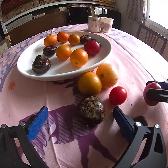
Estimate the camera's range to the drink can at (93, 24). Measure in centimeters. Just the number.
30.6
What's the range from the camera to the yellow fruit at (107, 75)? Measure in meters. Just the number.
0.118
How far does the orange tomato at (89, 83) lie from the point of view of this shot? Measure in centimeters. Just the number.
11.0
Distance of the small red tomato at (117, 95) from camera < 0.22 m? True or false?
true
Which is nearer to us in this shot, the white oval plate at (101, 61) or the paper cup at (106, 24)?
white oval plate
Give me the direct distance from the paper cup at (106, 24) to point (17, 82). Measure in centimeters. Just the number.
44.1
